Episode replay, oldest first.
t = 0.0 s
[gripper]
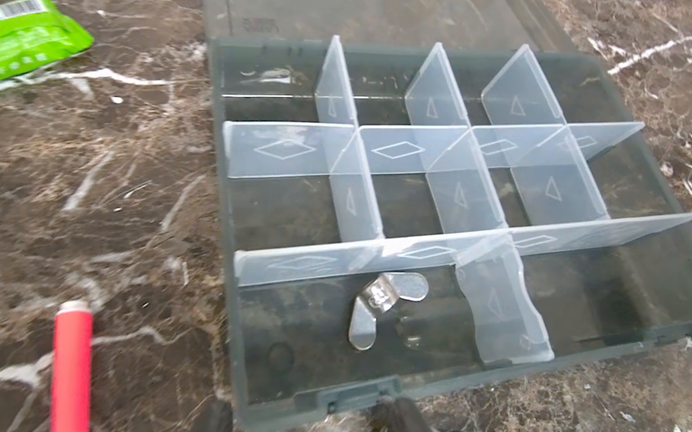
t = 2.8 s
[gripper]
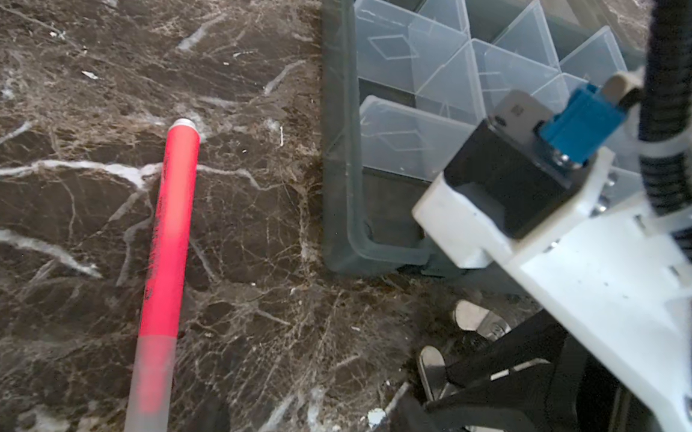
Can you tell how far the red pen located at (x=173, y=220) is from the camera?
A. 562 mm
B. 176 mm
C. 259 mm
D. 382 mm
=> B.
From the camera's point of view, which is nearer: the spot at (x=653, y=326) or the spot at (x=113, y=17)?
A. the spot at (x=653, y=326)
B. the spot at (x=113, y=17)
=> A.
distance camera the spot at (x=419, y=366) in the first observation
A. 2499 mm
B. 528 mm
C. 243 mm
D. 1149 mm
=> C.
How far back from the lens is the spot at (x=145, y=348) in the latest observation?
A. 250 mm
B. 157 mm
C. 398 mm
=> B.
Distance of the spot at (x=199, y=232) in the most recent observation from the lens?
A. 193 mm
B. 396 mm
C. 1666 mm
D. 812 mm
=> A.
